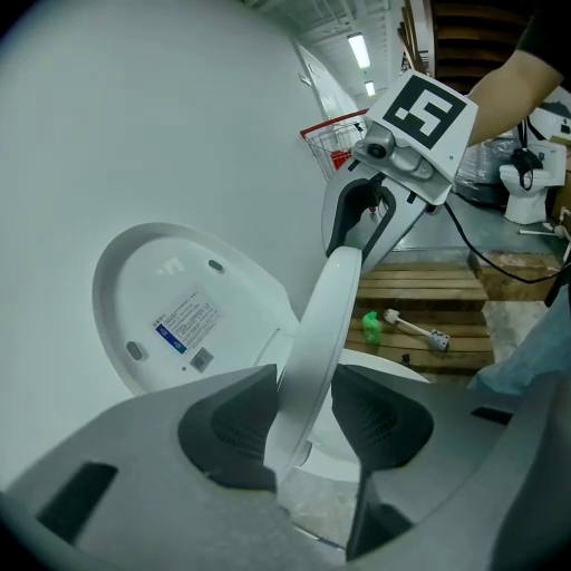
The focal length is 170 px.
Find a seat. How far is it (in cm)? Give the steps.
Position in the image: (319, 323)
Edges: (289, 355), (334, 371)
Apparent size = √((334 − 289)² + (371 − 355)²) = 48 px
Real size ≈ 2.7 cm
Distance = focal length × real size ÷ apparent size = 170 × 2.7 ÷ 48 = 9.6 cm
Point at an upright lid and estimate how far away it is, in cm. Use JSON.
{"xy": [187, 307], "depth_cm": 34.0}
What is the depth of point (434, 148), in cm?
9.4
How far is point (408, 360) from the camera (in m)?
0.694
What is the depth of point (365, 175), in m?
0.151
